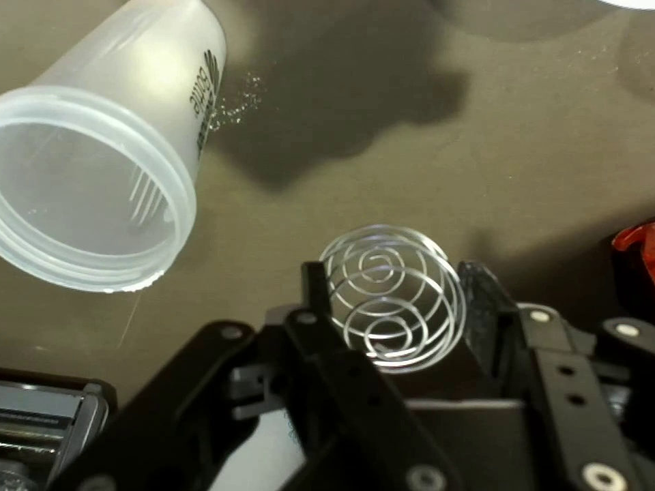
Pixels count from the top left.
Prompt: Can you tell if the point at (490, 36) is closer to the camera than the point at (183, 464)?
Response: no

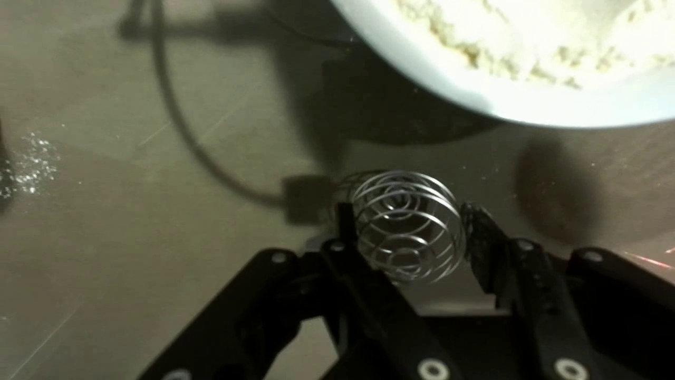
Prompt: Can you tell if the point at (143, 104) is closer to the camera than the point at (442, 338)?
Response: no

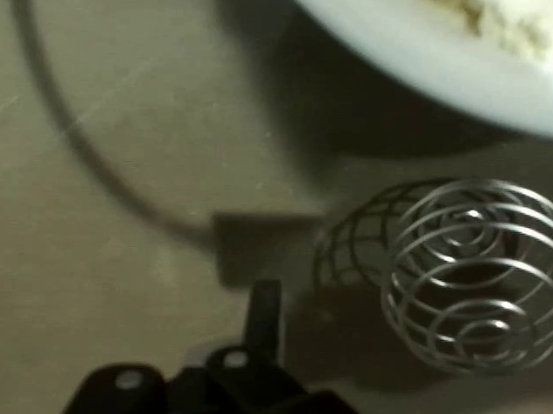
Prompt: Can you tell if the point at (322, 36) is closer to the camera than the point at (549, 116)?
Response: no

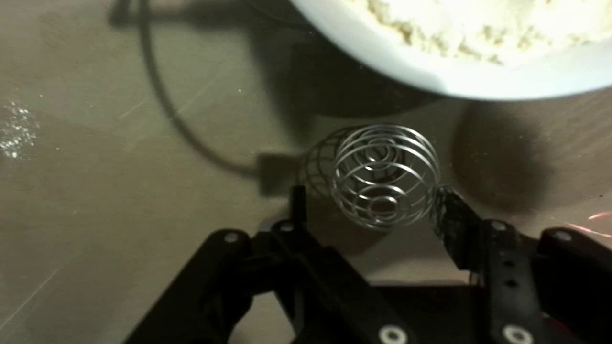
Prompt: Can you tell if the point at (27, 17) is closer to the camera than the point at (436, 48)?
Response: no

